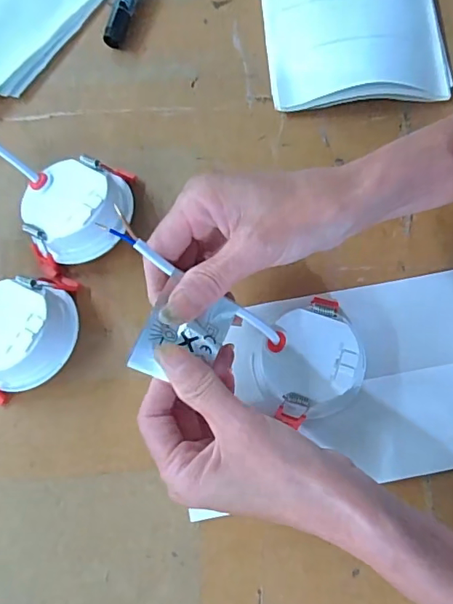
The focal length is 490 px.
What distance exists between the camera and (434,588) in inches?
7.96

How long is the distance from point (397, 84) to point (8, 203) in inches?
11.28

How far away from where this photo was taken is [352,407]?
305mm

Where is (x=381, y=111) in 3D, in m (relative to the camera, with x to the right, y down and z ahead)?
(0.119, -0.140, 0.370)

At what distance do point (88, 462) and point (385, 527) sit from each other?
19.0 centimetres

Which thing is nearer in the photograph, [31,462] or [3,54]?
[31,462]

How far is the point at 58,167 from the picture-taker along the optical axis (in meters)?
0.35

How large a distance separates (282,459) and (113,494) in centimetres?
14.0

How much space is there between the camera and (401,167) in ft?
0.86

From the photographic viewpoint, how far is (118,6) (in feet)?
1.34

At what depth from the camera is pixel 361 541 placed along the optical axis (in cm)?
21.0

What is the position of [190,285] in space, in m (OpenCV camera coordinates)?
(-0.015, -0.006, 0.254)

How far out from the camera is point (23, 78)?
0.41m

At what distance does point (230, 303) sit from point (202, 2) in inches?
10.94

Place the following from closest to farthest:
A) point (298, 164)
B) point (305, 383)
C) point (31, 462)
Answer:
point (305, 383) < point (31, 462) < point (298, 164)

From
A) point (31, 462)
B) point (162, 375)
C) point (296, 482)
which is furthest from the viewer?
point (31, 462)

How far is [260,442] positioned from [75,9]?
37.6 cm

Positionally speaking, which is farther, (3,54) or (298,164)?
(3,54)

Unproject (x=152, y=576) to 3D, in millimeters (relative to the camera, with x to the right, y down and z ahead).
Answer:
(-42, 166, 290)

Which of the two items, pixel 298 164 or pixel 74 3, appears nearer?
pixel 298 164

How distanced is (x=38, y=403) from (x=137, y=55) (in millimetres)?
271

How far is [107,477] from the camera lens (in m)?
0.31

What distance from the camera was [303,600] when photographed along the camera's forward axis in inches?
10.81
